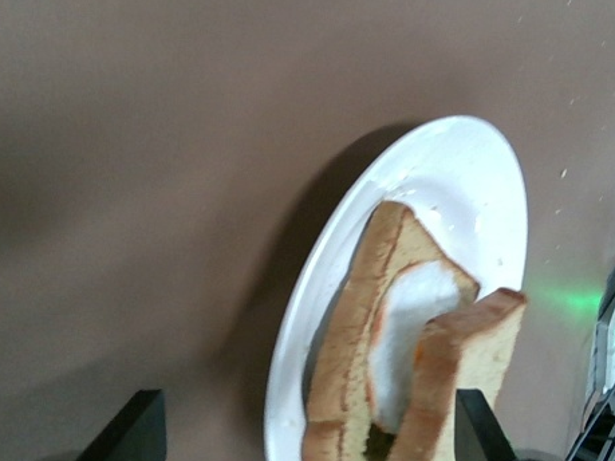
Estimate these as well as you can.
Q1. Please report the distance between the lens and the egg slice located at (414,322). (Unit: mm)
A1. 267

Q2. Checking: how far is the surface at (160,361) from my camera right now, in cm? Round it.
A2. 20

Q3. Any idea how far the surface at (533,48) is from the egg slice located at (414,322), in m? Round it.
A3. 0.23

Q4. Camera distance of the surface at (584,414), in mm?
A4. 782

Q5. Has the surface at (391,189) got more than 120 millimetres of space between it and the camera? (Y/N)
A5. Y

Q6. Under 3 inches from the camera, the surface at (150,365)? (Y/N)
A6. N

